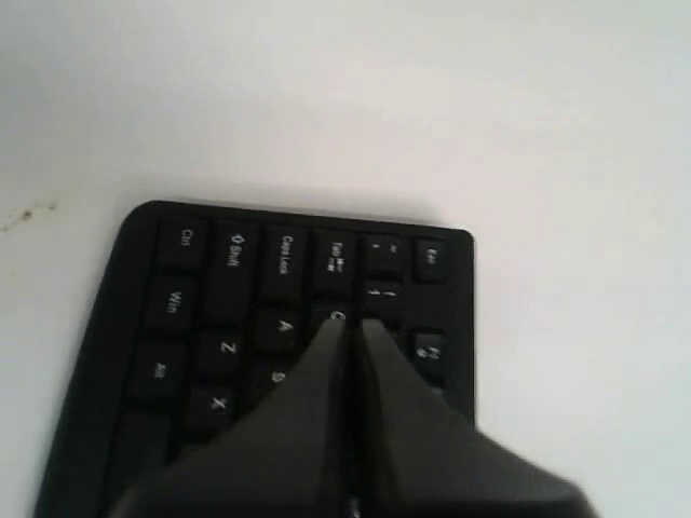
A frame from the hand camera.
Check whether the keyboard at (214, 299) lies right of the TCP. Return a boolean.
Answer:
False
How far is the keyboard at (214, 299) beyond where the jaws currently end, along the gripper axis? Tell me briefly.
Answer:
The keyboard at (214, 299) is 2.9 inches ahead.
